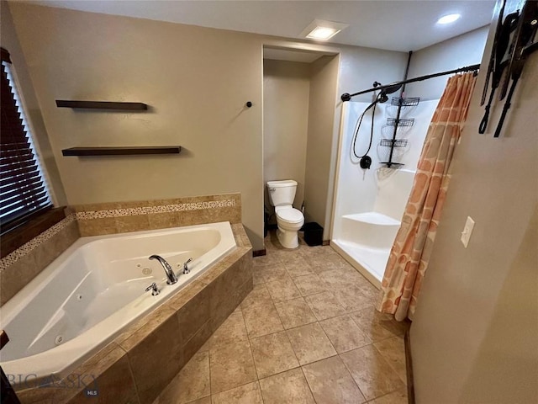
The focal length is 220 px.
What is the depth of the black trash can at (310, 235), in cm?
284.4
